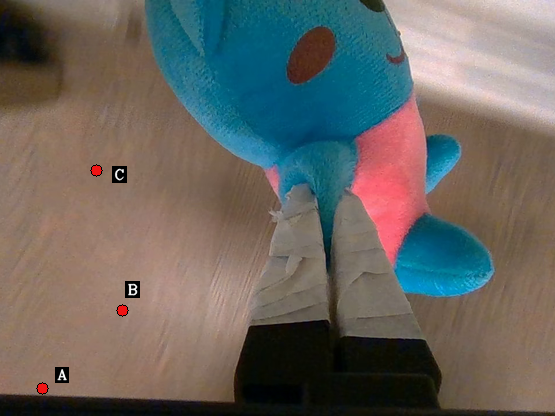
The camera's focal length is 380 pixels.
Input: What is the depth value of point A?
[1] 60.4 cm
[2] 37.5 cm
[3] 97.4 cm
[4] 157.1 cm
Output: 1
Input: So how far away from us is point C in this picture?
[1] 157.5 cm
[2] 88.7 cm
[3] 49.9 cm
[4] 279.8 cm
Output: 3
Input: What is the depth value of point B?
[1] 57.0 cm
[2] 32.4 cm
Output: 1
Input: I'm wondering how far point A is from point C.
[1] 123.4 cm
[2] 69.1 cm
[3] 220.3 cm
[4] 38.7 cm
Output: 4
